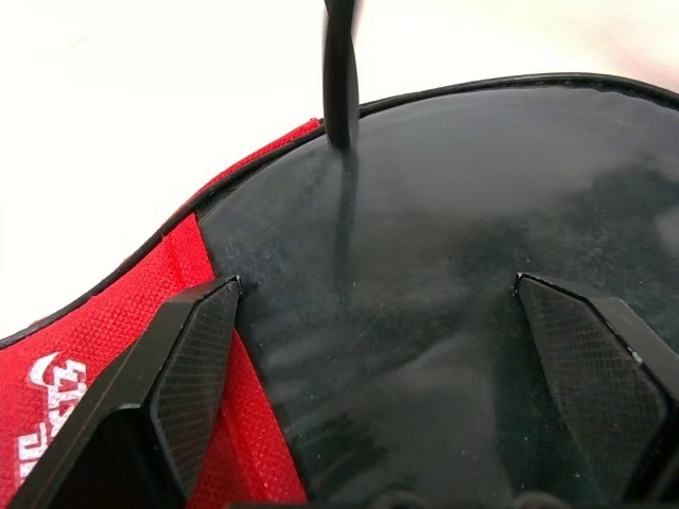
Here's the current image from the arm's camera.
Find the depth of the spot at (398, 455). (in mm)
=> 86 mm
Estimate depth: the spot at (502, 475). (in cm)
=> 8.3 cm
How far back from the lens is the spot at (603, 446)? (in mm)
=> 70 mm
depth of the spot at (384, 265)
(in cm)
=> 11.0 cm
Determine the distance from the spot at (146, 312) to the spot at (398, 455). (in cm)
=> 6.4 cm
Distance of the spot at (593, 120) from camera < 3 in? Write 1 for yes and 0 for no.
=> 0
